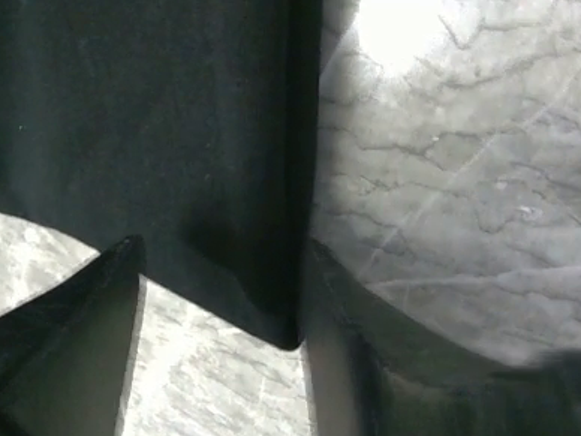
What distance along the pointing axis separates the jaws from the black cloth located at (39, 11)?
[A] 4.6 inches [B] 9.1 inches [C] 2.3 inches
[C]
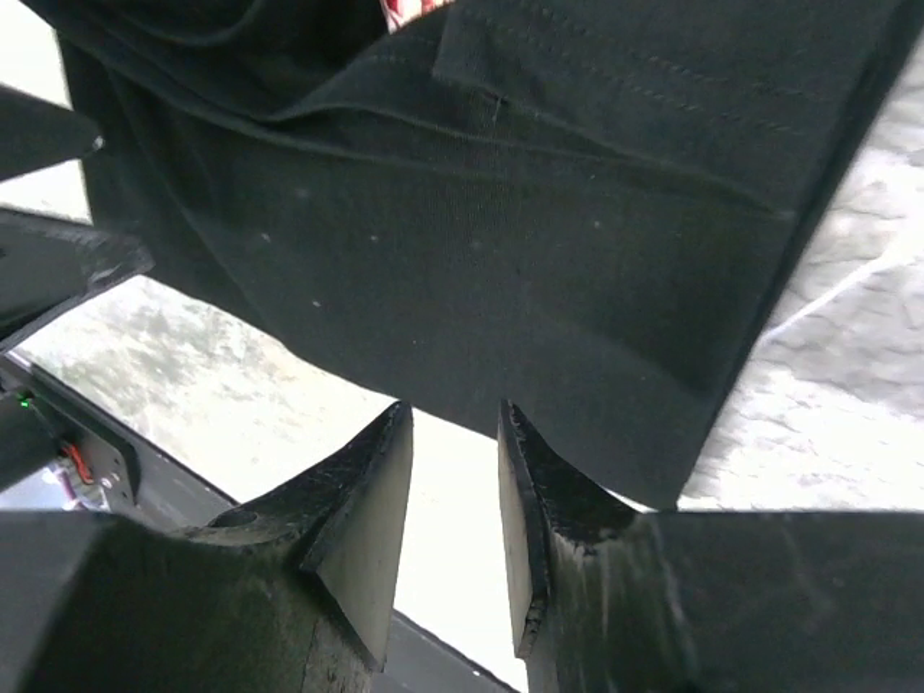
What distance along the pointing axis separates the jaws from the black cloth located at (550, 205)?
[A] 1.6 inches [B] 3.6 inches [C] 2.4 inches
[C]
